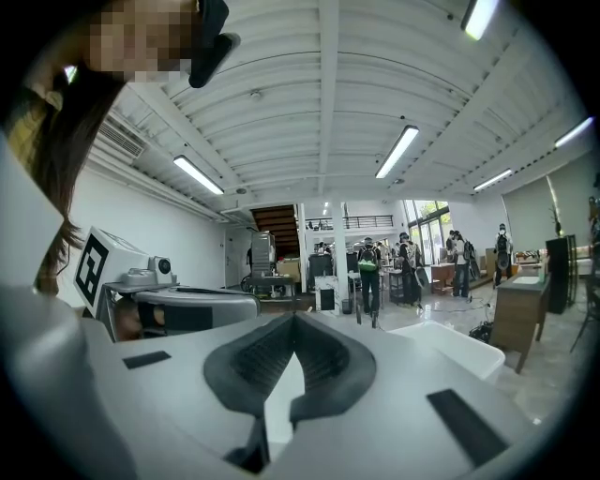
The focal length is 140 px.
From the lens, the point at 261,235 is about 362.4 cm away.
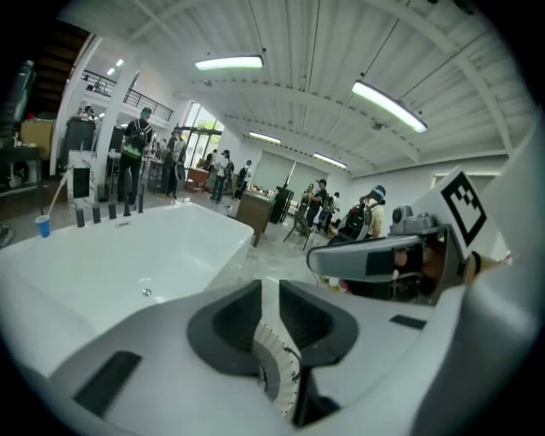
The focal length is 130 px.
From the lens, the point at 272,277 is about 141.3 cm away.
